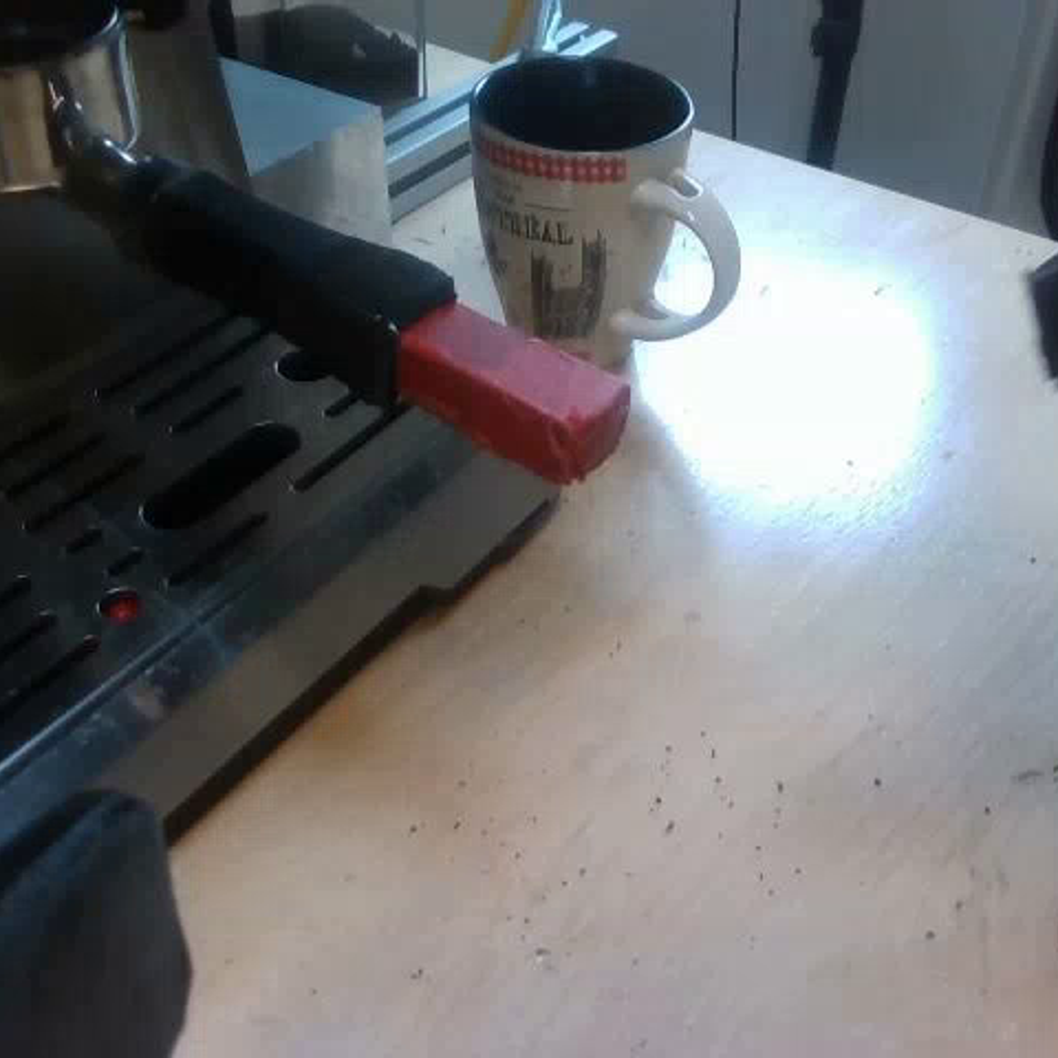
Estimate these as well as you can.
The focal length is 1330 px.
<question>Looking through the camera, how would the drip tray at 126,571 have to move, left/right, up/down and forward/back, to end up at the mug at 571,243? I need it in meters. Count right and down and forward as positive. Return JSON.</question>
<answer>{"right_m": 0.120, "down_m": -0.119, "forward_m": 0.125}</answer>
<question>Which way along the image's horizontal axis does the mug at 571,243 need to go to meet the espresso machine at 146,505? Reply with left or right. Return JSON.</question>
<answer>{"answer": "left"}</answer>
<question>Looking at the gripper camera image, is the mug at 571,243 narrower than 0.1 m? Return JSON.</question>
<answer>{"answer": true}</answer>
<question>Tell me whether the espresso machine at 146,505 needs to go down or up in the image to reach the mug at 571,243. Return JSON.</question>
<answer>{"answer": "up"}</answer>
